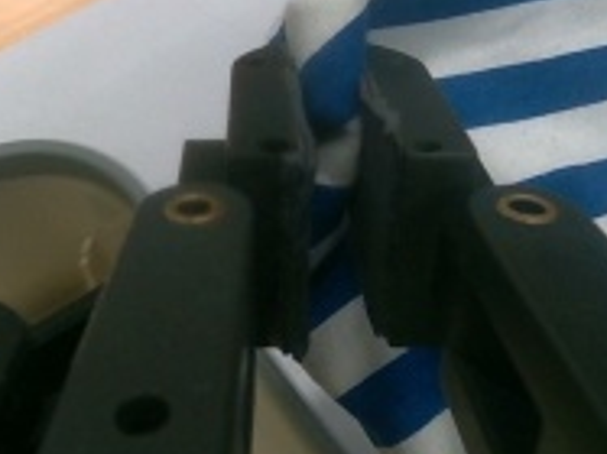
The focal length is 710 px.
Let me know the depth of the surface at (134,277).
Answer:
Roughly 69 mm.
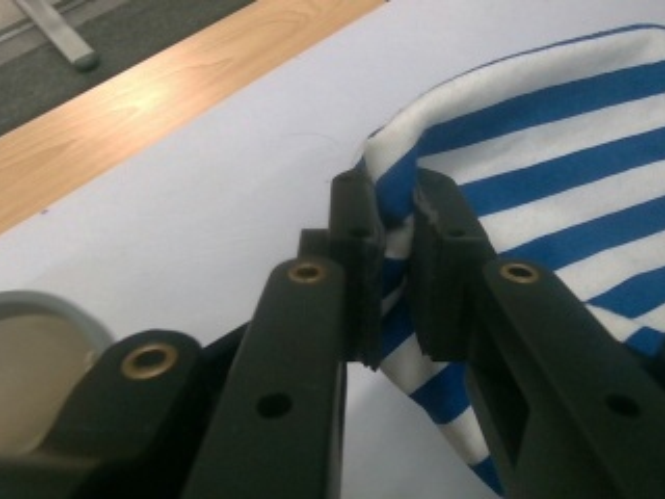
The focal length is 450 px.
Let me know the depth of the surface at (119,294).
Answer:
Roughly 251 mm.
